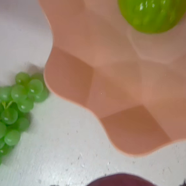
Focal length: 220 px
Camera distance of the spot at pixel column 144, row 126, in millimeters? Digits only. 206
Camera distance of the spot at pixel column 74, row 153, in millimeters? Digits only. 282
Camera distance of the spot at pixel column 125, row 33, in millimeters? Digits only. 254
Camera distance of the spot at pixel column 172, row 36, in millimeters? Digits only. 238
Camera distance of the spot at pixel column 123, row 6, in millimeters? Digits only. 210
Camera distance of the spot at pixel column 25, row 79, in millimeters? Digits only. 284
